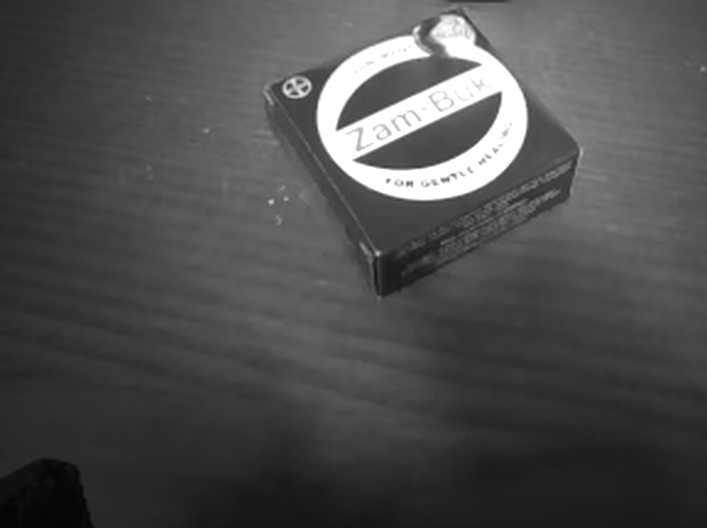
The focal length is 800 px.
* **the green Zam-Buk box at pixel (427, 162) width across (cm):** 6.3
